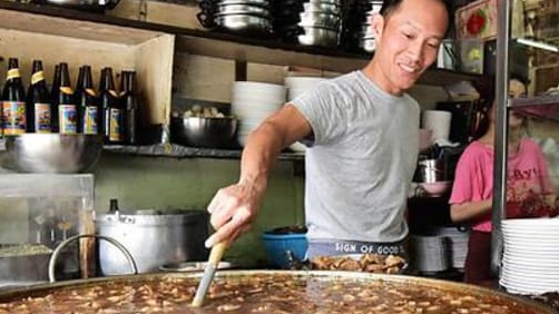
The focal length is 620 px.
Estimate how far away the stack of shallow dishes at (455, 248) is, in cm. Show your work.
Opposite edges: (456, 227), (456, 270)
Physical size ~ 30.5 cm
Size in pixels = 270 - 227 = 43 px
Distance = focal length * physical size / size in pixels = 620 * 30.5 / 43 = 439.8 cm
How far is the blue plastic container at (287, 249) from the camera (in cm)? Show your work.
Opposite edges: (261, 245), (307, 245)
Physical size ~ 28.5 cm
Size in pixels = 307 - 261 = 46 px
Distance = focal length * physical size / size in pixels = 620 * 28.5 / 46 = 384.1 cm
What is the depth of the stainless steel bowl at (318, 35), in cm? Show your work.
Opposite edges: (295, 35), (340, 37)
Physical size ~ 29.6 cm
Size in pixels = sqrt((340 - 295)**2 + (37 - 35)**2) = 45 px
Distance = focal length * physical size / size in pixels = 620 * 29.6 / 45 = 407.8 cm
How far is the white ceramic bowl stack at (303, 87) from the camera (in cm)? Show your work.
Opposite edges: (286, 97), (327, 77)
Physical size ~ 32.7 cm
Size in pixels = sqrt((327 - 286)**2 + (97 - 77)**2) = 46 px
Distance = focal length * physical size / size in pixels = 620 * 32.7 / 46 = 440.7 cm
